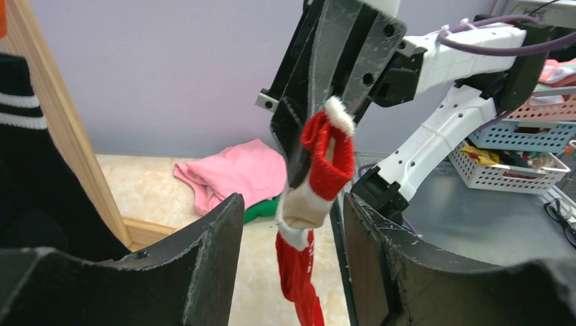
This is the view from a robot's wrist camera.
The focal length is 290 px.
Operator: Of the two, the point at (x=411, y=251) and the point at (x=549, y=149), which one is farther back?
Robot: The point at (x=549, y=149)
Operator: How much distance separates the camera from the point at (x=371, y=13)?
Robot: ~18.1 cm
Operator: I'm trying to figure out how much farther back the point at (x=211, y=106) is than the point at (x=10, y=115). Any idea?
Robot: ~53.0 cm
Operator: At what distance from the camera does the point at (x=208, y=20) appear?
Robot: ~62.6 cm
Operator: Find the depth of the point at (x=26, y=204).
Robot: ~24.1 cm
